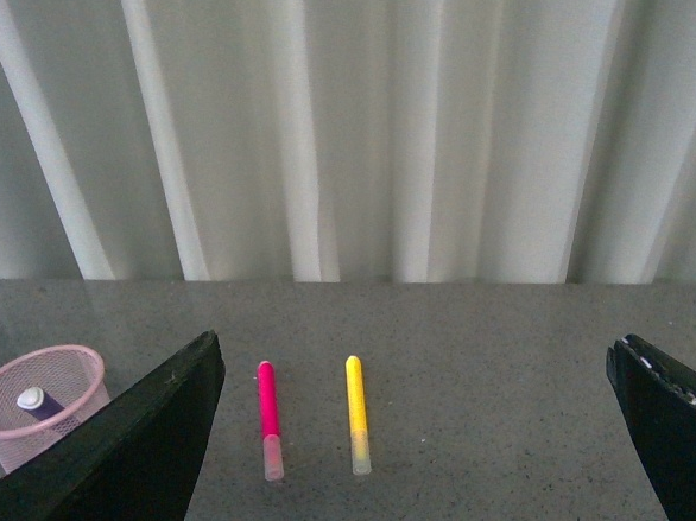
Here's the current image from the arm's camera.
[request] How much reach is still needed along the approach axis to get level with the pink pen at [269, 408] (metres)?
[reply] 0.23 m
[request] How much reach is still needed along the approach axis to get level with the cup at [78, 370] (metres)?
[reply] 0.21 m
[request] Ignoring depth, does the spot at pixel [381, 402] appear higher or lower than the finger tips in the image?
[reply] Lower
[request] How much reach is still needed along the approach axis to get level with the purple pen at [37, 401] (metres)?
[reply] 0.17 m
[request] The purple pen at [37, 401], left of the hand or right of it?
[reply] Left
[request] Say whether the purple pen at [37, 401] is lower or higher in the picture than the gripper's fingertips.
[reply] Lower
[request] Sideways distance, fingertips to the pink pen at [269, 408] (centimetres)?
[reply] Left by 10 cm
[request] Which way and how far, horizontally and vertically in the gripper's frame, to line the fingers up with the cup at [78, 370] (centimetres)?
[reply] Left by 25 cm; down by 22 cm
